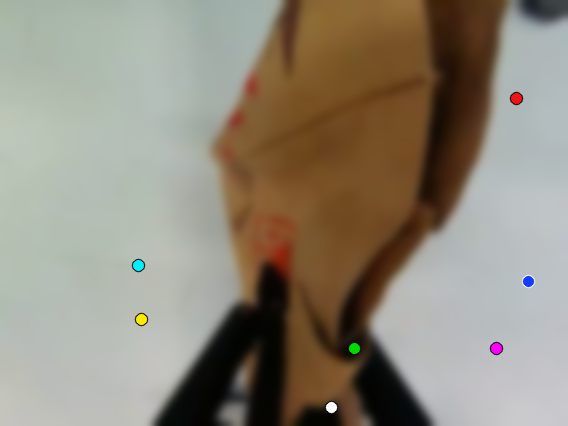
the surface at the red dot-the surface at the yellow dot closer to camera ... The surface at the red dot
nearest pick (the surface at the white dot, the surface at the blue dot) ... The surface at the white dot
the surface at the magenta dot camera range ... 0.468 m
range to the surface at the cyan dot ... 0.418 m
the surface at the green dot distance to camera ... 0.099 m
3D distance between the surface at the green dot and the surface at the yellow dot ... 0.525 m
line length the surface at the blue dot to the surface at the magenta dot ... 0.174 m
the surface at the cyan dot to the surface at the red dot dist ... 0.717 m
